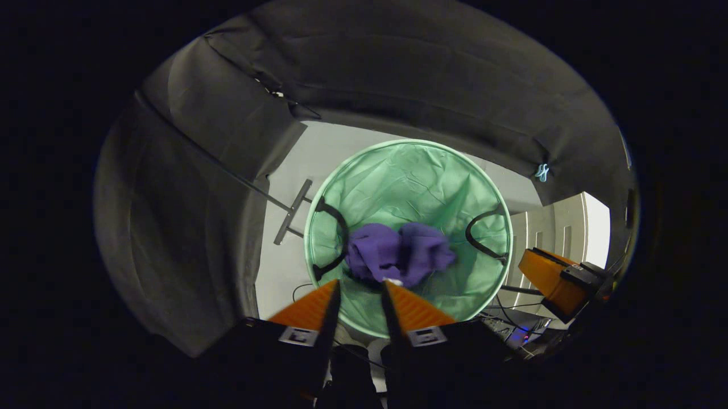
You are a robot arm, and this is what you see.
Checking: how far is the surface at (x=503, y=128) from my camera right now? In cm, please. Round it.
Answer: The surface at (x=503, y=128) sits about 56 cm away.
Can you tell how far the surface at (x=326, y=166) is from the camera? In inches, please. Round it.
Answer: Depth: 33 in.
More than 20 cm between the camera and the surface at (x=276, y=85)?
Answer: Yes
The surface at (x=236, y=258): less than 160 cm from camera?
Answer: Yes
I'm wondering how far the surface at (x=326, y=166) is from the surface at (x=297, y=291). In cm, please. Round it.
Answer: It comes to 67 cm.
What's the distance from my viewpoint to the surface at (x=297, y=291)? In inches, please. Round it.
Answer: Approximately 27 in.
